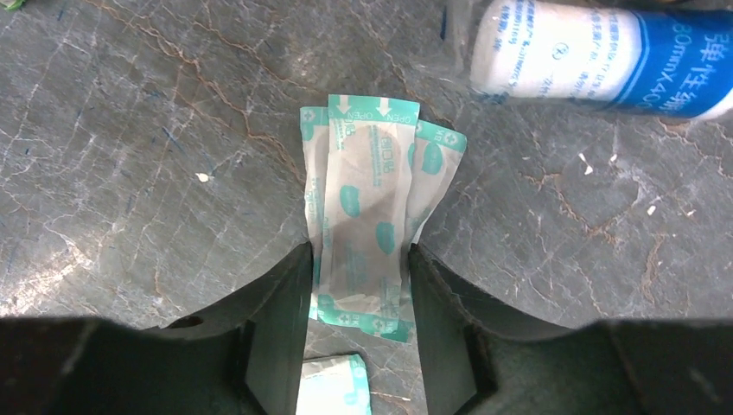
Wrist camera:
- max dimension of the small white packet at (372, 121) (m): 0.085
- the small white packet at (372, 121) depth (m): 0.130
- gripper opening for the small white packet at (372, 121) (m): 0.029
